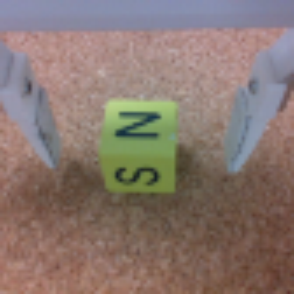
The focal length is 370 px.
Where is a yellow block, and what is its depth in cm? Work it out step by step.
Pixel: (138, 152)
Opposite edges: (99, 147), (173, 147)
Size in pixels = 173 - 99 = 74 px
True size ≈ 3.3 cm
Depth = focal length · true size / size in pixels = 370 · 3.3 / 74 = 16.5 cm
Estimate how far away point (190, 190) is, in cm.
18.8
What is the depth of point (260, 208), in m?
0.181
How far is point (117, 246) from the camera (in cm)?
17.2
